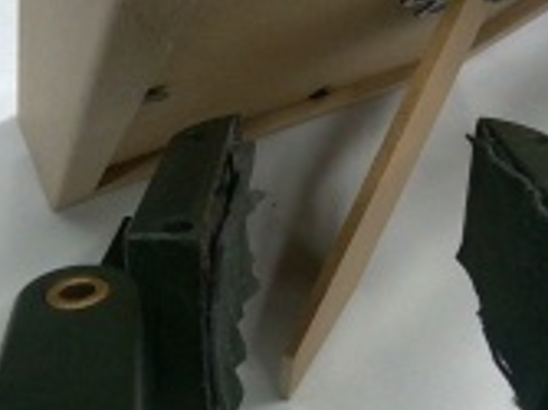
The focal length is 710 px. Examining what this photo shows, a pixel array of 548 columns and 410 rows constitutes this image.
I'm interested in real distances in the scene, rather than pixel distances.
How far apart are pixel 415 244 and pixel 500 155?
85mm

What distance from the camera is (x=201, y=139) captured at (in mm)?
95

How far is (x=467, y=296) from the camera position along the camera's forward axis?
171 mm

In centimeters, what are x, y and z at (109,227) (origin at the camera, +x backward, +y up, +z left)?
(-16.7, -0.5, 3.8)

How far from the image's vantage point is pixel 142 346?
6.8 centimetres

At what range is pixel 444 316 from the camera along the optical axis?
6.58 inches

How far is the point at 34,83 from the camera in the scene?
12.8 cm

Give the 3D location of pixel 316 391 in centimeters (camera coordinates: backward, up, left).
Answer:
(-15.4, -3.9, -0.9)

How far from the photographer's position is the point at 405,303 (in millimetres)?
167

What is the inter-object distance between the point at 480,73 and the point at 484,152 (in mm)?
123

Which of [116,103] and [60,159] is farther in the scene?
[60,159]

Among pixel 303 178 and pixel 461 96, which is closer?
pixel 303 178

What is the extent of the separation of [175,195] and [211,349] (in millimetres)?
17

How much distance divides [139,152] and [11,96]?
4.4 cm

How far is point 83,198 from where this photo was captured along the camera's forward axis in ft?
0.540

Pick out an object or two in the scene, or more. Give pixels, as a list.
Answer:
- thin wooden strut (385,198)

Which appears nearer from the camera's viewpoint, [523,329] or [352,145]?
[523,329]

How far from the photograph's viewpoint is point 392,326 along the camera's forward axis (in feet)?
0.538
